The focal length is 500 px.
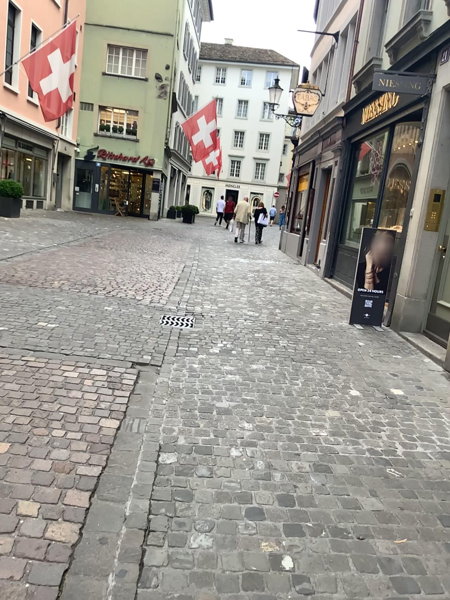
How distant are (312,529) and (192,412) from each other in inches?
49.0

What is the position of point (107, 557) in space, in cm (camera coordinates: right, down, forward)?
(-43, 98, 186)

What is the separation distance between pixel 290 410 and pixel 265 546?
1.44 m

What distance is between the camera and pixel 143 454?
8.61 feet

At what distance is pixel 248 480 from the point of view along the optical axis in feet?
8.18

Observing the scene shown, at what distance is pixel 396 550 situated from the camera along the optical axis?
6.76 ft

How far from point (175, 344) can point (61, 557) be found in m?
2.82

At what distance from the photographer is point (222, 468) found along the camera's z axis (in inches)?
102

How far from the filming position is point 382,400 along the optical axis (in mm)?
3732

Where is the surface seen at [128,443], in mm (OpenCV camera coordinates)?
(-521, 818, 2727)

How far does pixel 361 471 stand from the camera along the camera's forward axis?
2.69 metres

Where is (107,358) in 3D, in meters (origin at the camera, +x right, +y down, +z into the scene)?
(-0.93, 0.52, 3.98)

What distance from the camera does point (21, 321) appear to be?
450 centimetres

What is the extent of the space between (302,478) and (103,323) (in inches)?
113

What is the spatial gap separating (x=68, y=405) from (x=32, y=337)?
1.32m

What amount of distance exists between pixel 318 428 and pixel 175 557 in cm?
150

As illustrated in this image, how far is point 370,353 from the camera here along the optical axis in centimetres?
482

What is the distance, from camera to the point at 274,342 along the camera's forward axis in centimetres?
492
